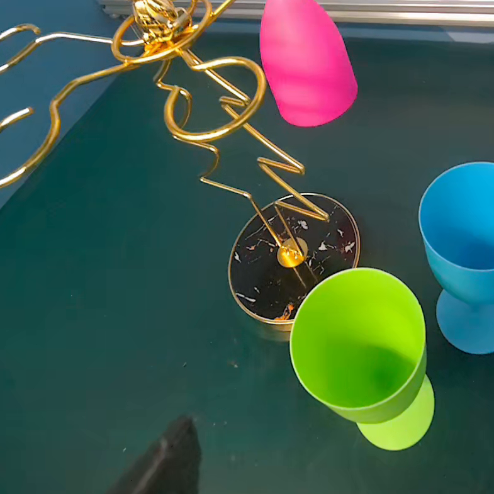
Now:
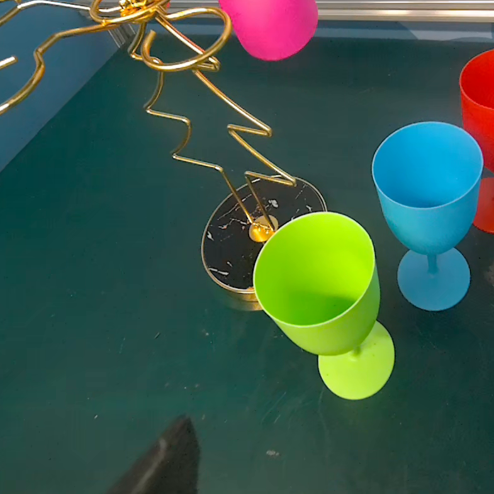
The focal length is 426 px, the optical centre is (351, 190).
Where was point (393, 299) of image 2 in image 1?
[433, 341]
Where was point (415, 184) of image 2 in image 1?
[465, 233]
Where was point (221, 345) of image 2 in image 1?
[250, 379]
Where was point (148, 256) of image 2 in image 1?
[174, 276]
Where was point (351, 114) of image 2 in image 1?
[384, 126]
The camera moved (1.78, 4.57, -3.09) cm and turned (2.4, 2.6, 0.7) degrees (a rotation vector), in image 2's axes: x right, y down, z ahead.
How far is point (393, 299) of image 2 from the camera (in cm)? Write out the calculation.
In image 1: (433, 341)
Lens distortion: small, but non-square pixels can throw off triangulation
Depth by eye ≈ 44.4 cm
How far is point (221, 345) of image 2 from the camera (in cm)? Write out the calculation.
In image 1: (250, 379)
Lens distortion: small, but non-square pixels can throw off triangulation
Depth by eye ≈ 45.0 cm
